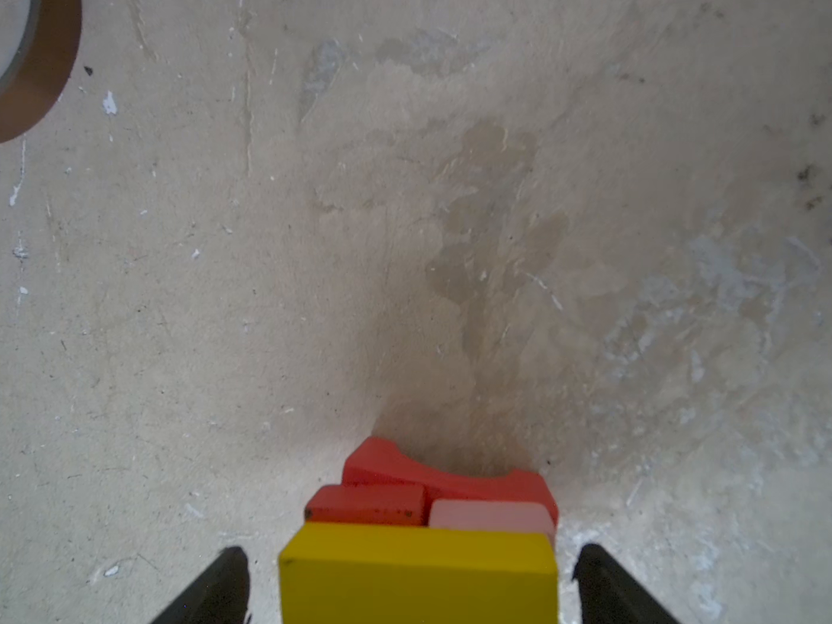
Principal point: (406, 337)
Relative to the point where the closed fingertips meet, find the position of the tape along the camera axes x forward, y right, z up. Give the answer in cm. [5.7, -15.2, 13.4]
